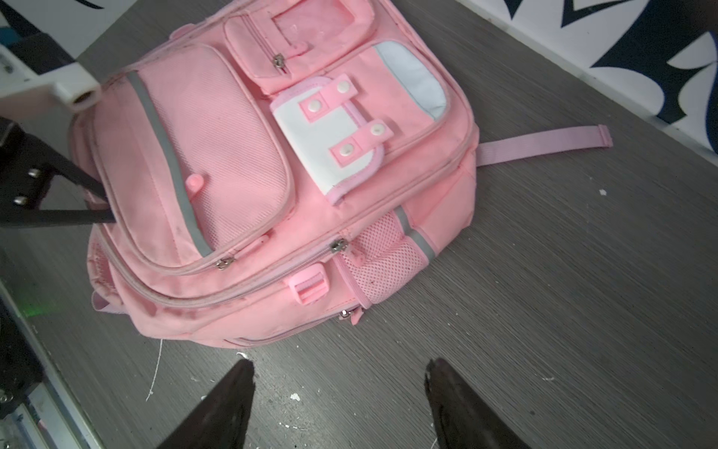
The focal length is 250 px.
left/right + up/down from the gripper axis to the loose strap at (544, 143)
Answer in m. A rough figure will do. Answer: To line the gripper up with the loose strap at (544, 143) in its own frame, it should move 0.25 m to the right and 0.03 m up.
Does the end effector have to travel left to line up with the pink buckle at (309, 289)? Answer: yes
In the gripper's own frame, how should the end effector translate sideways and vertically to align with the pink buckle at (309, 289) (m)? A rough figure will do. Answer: Move the gripper 0.03 m to the left and 0.06 m down.
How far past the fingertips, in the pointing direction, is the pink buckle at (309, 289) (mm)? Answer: Roughly 111 mm.
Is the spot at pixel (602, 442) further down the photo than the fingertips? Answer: Yes.
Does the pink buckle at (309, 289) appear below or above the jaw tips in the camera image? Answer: The pink buckle at (309, 289) appears above the jaw tips in the camera image.
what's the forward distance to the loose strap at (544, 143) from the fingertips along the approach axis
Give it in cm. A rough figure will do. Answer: 25 cm in the pointing direction.
